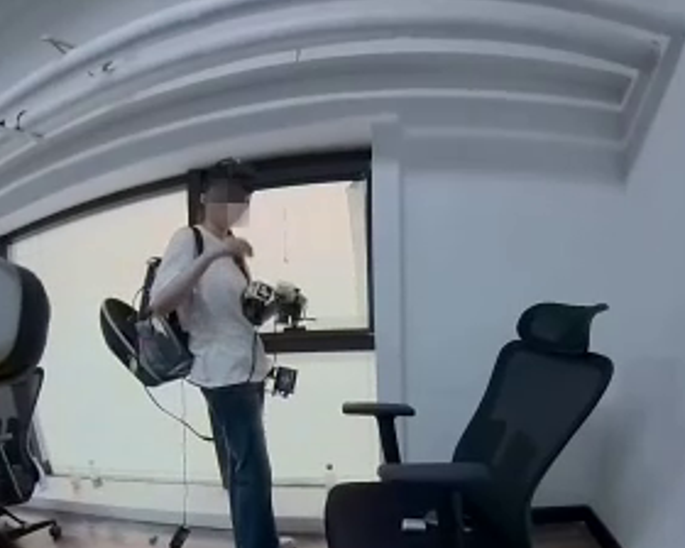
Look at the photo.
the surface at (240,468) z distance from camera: 1.26 meters
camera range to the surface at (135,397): 2.03 meters
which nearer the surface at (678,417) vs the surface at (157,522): the surface at (678,417)
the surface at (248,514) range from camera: 1.22 meters
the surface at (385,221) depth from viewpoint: 1.53 meters
